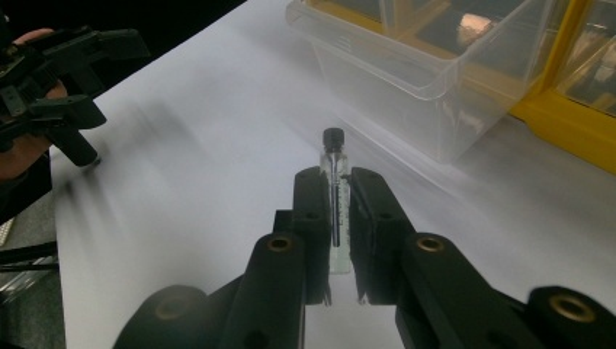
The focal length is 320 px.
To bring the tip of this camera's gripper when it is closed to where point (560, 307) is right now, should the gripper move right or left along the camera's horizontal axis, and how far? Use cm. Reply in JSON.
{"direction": "right", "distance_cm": 3.5}

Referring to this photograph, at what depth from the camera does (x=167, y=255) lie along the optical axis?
0.25 meters

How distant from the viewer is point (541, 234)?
6.88 inches

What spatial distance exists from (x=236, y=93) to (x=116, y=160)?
145 millimetres

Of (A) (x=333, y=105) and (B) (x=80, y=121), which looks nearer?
(B) (x=80, y=121)

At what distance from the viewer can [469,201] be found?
0.649 feet

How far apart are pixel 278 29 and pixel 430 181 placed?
0.896 ft

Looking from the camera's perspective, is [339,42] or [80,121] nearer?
[339,42]

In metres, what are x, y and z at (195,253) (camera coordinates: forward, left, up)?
(0.240, 0.085, -0.061)

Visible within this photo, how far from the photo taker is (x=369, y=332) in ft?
0.58

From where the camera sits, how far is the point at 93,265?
0.26 metres

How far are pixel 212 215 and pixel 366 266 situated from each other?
0.654 feet

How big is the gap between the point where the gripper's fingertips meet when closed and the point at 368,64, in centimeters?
7.5

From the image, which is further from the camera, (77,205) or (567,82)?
(77,205)

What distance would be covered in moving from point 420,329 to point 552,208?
0.17 m

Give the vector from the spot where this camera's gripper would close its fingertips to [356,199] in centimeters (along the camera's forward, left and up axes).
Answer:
(-2.7, -0.4, 0.0)

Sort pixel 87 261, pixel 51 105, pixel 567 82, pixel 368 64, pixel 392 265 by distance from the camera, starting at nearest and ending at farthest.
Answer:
1. pixel 392 265
2. pixel 368 64
3. pixel 567 82
4. pixel 51 105
5. pixel 87 261

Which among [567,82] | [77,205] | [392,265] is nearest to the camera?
[392,265]

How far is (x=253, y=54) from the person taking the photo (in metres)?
0.37

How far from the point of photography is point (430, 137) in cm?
17.2

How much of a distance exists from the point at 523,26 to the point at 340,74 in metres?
0.10

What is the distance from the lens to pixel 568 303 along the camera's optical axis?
2.17 inches

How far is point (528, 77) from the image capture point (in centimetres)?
17.7

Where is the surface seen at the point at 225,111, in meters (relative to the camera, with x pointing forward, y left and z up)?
(0.324, 0.084, 0.065)

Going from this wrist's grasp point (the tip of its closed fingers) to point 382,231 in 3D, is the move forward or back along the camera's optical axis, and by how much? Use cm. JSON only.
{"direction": "back", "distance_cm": 3.8}

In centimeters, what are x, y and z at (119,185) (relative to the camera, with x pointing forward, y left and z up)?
(31.0, 18.5, -1.1)

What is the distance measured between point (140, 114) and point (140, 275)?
0.21 meters
